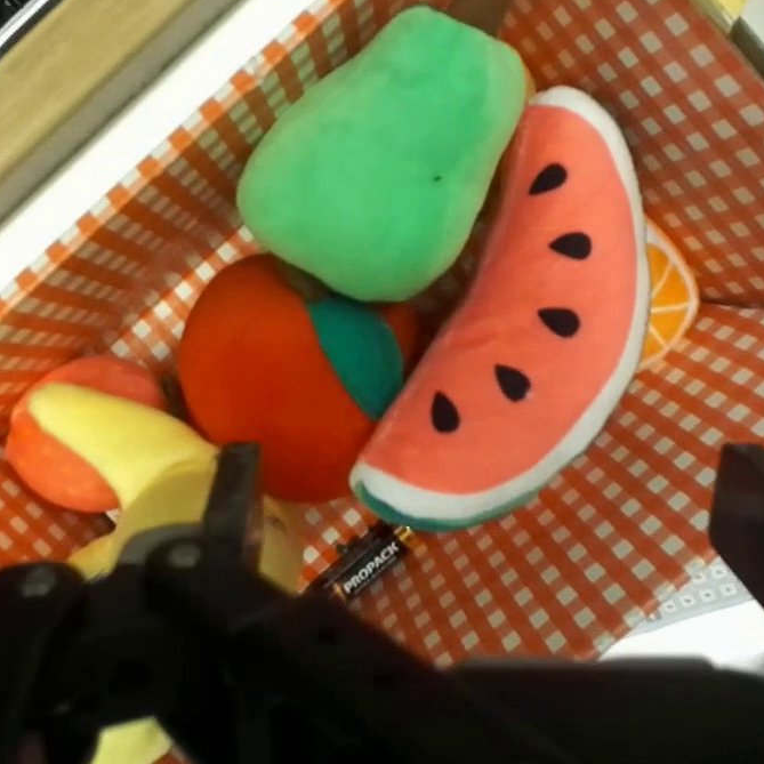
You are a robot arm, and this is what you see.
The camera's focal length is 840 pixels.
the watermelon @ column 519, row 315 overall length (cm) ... 12.2
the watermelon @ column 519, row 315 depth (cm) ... 22.4
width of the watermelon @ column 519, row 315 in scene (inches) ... 2.0
